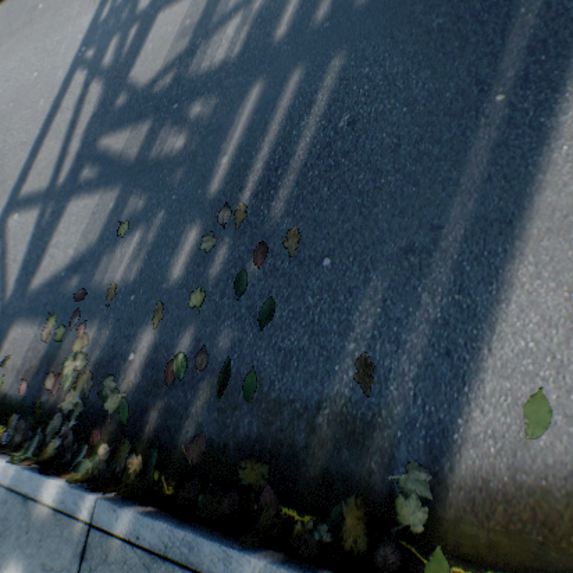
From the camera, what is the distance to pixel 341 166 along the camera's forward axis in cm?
257

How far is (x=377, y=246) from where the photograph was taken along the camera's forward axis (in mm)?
2282

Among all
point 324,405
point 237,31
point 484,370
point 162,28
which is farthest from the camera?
point 162,28

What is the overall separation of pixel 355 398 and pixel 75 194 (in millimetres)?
3529

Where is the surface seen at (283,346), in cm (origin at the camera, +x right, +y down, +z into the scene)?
(-1, 32, 245)

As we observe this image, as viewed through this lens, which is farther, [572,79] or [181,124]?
[181,124]

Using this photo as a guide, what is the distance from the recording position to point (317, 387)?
2.27 metres

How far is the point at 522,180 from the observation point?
1944 mm

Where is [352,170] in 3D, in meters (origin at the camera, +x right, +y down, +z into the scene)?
(0.39, -0.68, 2.51)

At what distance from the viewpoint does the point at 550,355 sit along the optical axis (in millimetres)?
1713

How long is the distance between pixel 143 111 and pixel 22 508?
3216 mm

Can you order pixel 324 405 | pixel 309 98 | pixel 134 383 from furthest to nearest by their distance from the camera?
pixel 134 383 > pixel 309 98 > pixel 324 405

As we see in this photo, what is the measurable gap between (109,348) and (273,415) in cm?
157

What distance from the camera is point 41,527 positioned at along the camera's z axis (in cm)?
287

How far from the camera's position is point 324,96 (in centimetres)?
280

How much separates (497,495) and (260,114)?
8.71 ft

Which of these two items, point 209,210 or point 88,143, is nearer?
point 209,210

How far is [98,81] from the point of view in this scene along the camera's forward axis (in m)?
4.84

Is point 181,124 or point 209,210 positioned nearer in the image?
point 209,210

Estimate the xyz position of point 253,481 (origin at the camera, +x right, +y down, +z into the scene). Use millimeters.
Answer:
(-156, 974, 2331)

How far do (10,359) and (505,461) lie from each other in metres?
4.04

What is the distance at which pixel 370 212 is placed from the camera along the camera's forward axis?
236 centimetres

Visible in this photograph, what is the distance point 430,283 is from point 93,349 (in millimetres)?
2559
